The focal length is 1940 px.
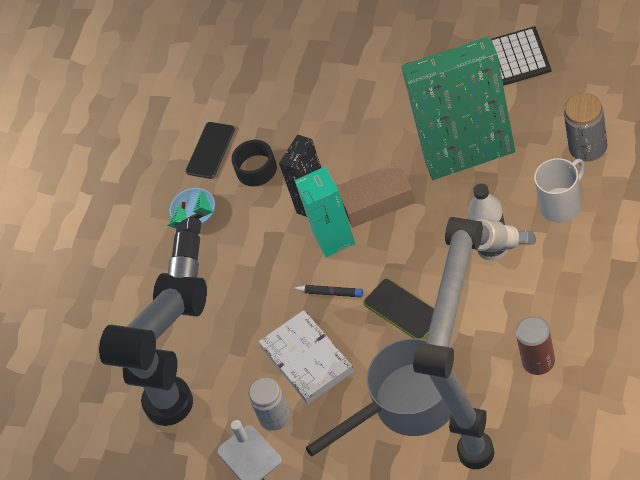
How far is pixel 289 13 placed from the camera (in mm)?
4486

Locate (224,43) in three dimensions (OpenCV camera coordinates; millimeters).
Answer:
(-220, -453, 4473)

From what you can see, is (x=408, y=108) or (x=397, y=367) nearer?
(x=397, y=367)

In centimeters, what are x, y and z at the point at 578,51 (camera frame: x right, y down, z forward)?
(56.8, -41.4, 426.4)

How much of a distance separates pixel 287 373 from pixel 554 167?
69.7 cm

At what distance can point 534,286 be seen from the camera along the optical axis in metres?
3.951

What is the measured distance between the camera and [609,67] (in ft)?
13.856

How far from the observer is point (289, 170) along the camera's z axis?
4.017 m

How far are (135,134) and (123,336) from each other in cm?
80.7

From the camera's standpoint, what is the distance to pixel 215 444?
3888 millimetres

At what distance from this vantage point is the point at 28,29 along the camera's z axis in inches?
181.67

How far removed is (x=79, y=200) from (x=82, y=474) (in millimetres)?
684

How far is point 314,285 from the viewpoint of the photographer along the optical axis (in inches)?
158.86

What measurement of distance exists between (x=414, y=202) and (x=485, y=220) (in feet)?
1.509

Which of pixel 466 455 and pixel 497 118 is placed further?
pixel 497 118

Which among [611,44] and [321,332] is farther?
[611,44]

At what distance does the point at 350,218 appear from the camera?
13.416ft
